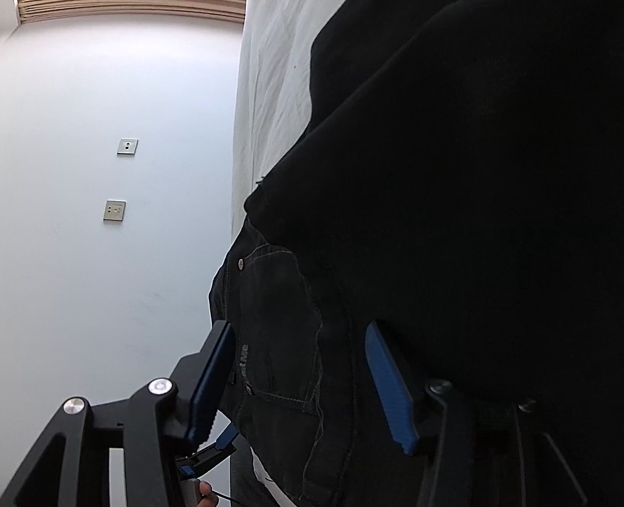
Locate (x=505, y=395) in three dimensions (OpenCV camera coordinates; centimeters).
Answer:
(5.9, 4.4, 7.4)

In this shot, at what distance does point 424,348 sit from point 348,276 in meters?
0.045

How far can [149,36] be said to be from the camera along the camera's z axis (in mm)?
1436

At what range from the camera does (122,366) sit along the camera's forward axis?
3.053 feet

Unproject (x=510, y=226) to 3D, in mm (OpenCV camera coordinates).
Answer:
(55, -7, 74)

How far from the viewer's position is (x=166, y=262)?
110.4cm

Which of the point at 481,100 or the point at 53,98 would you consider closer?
the point at 481,100

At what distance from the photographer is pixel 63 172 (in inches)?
40.19

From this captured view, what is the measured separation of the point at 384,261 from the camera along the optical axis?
112 millimetres

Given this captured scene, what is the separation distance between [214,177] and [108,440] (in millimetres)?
1342

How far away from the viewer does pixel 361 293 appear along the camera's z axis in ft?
0.409

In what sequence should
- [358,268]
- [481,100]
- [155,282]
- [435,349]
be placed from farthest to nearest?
[155,282]
[358,268]
[435,349]
[481,100]

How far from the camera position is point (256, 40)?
44.6cm

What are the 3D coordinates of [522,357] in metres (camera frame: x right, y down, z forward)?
(0.062, 0.031, 0.072)

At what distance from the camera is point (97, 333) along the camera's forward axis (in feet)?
3.037

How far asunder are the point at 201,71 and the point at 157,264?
114.6cm

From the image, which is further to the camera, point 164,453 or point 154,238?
point 154,238

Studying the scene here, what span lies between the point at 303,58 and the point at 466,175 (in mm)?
231

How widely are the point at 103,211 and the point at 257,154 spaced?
1046 mm

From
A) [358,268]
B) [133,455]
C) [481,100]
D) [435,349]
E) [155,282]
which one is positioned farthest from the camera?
[155,282]

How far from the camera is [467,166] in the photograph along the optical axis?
0.080m

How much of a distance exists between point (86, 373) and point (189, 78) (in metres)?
1.527

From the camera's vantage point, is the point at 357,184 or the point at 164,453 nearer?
the point at 164,453
